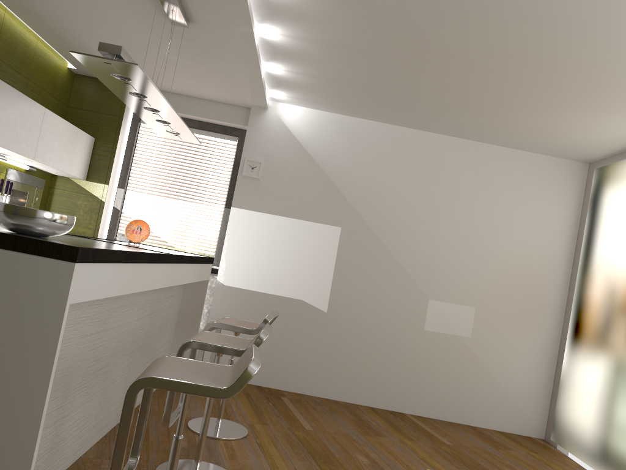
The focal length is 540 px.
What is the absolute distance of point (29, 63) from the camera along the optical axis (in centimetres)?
458

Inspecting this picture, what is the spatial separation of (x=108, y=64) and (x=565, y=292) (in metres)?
4.64

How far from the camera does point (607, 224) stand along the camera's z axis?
485 centimetres

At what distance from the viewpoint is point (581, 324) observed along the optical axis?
16.3ft

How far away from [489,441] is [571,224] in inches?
88.7

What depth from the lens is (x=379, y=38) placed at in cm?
352

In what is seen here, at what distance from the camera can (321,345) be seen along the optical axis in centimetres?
525

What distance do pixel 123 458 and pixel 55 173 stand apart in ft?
13.3

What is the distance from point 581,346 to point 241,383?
403 cm

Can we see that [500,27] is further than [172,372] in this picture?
Yes

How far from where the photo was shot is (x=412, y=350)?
5.28 meters

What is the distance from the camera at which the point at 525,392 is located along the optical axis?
529 centimetres

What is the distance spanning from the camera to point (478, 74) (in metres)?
3.79

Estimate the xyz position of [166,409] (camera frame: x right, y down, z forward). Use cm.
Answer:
(-73, 87, 271)

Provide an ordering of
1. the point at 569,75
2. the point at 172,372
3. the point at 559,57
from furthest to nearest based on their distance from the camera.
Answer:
the point at 569,75, the point at 559,57, the point at 172,372

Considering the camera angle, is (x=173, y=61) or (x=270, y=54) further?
(x=173, y=61)

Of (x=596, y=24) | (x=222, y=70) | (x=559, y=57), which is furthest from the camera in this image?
(x=222, y=70)

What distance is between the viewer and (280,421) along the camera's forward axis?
13.7 feet

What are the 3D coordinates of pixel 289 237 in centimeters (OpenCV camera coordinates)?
(-23, 3, 530)

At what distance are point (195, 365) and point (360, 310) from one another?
128 inches

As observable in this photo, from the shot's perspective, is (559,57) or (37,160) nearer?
(559,57)

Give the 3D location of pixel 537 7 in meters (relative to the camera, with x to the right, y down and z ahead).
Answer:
(1.16, -1.18, 2.80)

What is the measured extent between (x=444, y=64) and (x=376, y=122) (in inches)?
66.0
